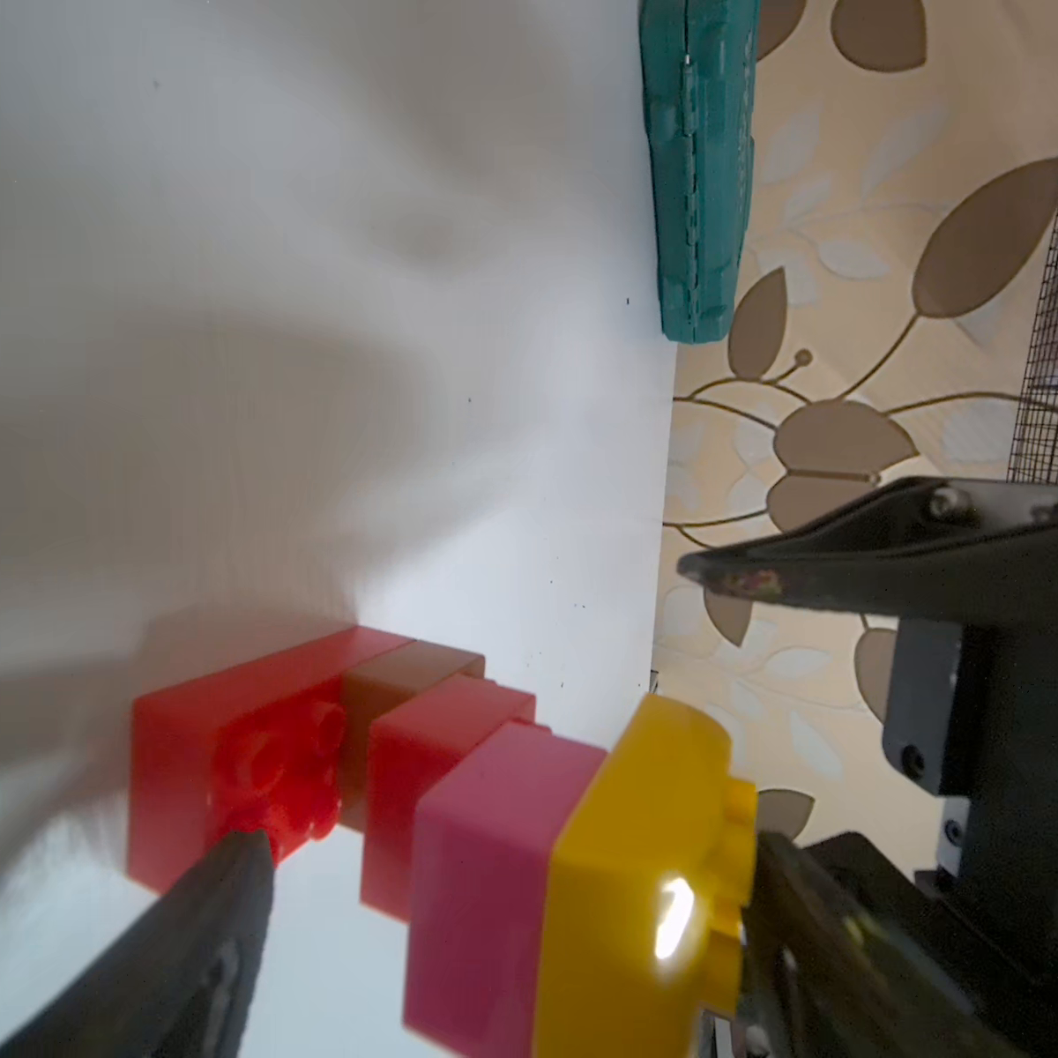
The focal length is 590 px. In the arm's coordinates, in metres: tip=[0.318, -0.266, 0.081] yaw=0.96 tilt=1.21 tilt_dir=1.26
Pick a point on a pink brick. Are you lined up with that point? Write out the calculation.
Pink brick: at (494, 813)
Going straight down, the gripper lands at: (375, 822)
Offset right in the image ≈ -0.011 m, ignoring height (the point only appears right of the landing spot because of the viewpoint)
Offset up in the image ≈ 0.016 m
Image right, in the arm's axes = (cos(yaw), sin(yaw)) = (cos(0.96), sin(0.96)) = (0.574, 0.819)
Image up, in the arm's axes = (-sin(yaw), cos(yaw)) = (-0.819, 0.574)
Move = offset right × image right + offset up × image up = -0.011 × (0.574, 0.819) + 0.016 × (-0.819, 0.574) = (-0.019, 0.000) m
New position = tip + move = (0.318, -0.266) + (-0.019, 0.000) = (0.299, -0.266) m
Length of the move = √((-0.019)² + 0.000²) = 0.019 m
Lined up (within 0.02 m)? 0.019 < 0.02, so yes
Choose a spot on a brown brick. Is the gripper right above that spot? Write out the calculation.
Brown brick: at (406, 670)
Going straight down, the gripper lands at: (375, 822)
Offset right in the image ≈ 0.026 m
Offset up in the image ≈ 0.015 m
Image right, in the arm's axes = (cos(yaw), sin(yaw)) = (cos(0.96), sin(0.96)) = (0.574, 0.819)
Image up, in the arm's axes = (-sin(yaw), cos(yaw)) = (-0.819, 0.574)
Move = offset right × image right + offset up × image up = 0.026 × (0.574, 0.819) + 0.015 × (-0.819, 0.574) = (0.003, 0.030) m
New position = tip + move = (0.318, -0.266) + (0.003, 0.030) = (0.321, -0.236) m
Length of the move = √(0.003² + 0.030²) = 0.030 m
Lined up (within 0.02 m)? 0.030 ≥ 0.02, so no
